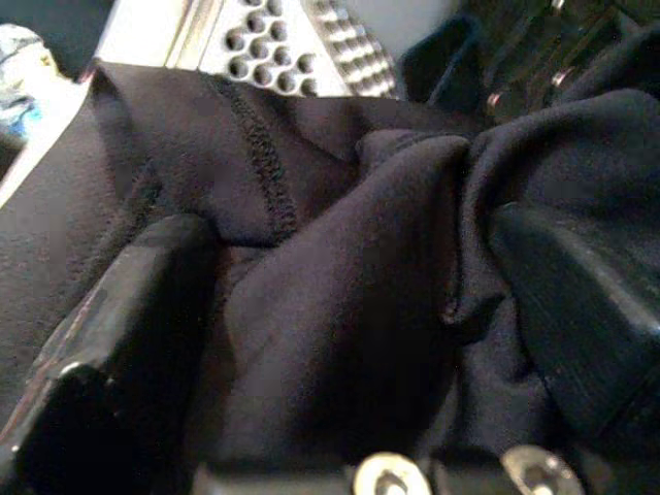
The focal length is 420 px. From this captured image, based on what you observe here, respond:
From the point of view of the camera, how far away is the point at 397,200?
0.274ft

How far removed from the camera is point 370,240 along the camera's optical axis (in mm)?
78

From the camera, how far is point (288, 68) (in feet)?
0.439

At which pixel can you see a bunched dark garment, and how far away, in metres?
(340,206), 0.084 metres

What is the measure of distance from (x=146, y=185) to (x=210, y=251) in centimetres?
2.4

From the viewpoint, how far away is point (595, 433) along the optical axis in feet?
0.209

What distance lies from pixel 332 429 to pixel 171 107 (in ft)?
0.247

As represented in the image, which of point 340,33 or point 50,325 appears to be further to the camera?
point 340,33

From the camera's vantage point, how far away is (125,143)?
98mm

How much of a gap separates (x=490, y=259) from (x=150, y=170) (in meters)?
0.080

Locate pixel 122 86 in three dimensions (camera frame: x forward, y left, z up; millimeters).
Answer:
(92, 46, 35)

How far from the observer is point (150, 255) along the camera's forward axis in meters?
0.070

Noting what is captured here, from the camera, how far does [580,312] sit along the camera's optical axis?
67 millimetres

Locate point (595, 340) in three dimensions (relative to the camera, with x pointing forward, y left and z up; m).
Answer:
(0.063, -0.041, -0.015)

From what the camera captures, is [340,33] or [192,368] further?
[340,33]

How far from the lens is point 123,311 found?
0.060 m

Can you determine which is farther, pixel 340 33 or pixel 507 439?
pixel 340 33

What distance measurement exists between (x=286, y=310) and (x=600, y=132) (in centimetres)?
7.5
